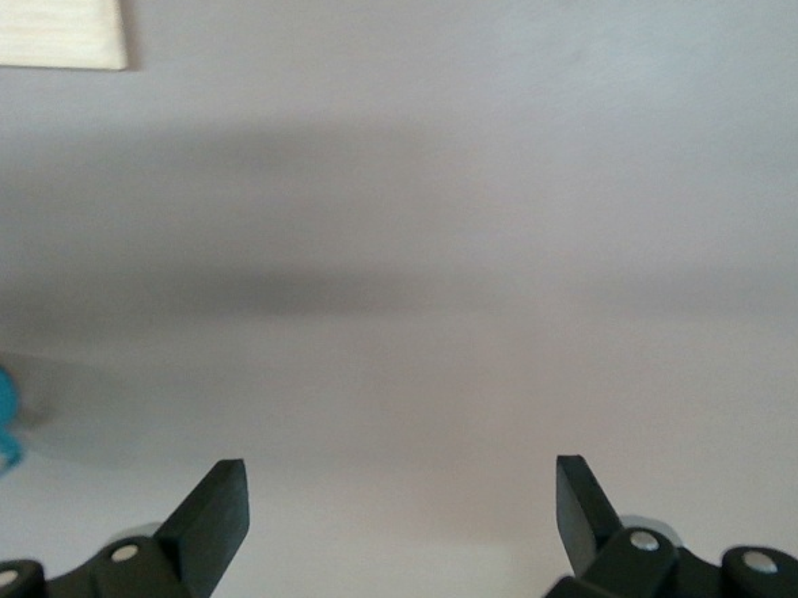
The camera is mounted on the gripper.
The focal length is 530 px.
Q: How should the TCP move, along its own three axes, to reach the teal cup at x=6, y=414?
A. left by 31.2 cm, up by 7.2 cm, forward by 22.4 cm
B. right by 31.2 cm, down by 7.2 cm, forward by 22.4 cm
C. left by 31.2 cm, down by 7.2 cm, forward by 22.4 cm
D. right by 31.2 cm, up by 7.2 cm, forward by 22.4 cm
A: C
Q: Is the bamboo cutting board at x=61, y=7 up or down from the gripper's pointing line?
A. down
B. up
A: B
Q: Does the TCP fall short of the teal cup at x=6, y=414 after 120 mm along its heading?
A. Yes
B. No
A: A
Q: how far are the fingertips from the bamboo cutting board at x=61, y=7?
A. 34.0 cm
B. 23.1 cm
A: A
